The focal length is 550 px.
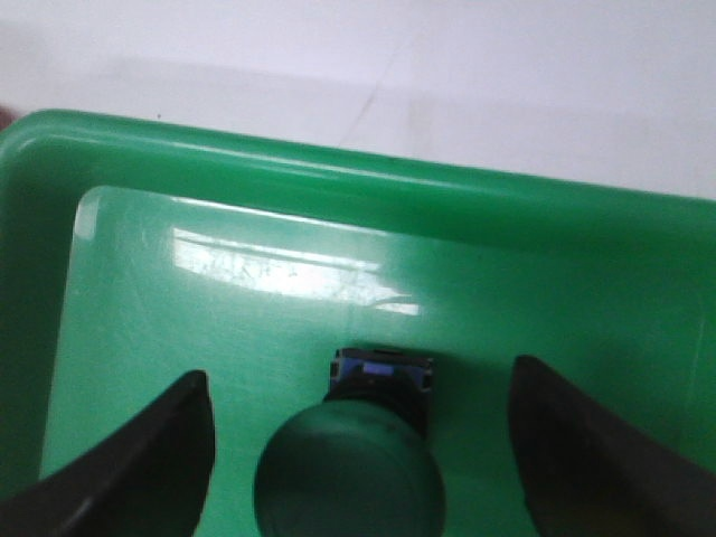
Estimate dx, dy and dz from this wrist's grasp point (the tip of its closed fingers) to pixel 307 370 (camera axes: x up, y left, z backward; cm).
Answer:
(-0.8, 2.0, -7.5)

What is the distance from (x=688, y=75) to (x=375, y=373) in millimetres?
133

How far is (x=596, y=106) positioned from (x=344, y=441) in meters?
0.13

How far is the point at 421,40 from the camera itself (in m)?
0.19

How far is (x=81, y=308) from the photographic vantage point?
0.20 metres

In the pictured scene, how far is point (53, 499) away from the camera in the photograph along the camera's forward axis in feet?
0.23

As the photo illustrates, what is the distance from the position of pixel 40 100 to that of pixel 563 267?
19.7 cm

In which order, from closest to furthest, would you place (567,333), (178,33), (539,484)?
(539,484)
(567,333)
(178,33)

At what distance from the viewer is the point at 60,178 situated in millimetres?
188

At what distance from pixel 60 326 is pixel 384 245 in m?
0.12

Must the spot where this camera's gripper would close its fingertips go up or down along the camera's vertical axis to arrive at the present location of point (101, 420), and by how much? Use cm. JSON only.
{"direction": "down", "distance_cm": 2.8}

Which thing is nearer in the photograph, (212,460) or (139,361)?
(212,460)

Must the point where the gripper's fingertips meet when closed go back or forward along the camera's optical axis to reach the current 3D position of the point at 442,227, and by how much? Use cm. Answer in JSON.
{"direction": "forward", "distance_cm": 6.0}

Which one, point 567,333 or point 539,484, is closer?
point 539,484

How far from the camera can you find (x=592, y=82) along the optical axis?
176mm

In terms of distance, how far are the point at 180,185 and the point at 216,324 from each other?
0.165 feet

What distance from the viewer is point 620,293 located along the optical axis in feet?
0.58

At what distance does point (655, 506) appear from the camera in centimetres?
6.4

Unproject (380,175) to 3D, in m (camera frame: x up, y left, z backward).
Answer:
(0.024, -0.008, -0.161)

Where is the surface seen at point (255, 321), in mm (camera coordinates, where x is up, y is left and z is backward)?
(-23, 35, -194)

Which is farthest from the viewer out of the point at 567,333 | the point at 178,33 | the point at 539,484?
the point at 178,33

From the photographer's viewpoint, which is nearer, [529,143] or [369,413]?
[369,413]

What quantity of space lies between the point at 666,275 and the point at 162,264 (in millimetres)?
167

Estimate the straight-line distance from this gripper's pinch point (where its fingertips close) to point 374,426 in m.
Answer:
0.007

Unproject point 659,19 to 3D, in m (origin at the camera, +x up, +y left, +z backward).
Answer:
(0.074, -0.095, -0.174)

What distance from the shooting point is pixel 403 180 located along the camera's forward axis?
0.525ft

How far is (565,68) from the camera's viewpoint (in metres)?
0.18
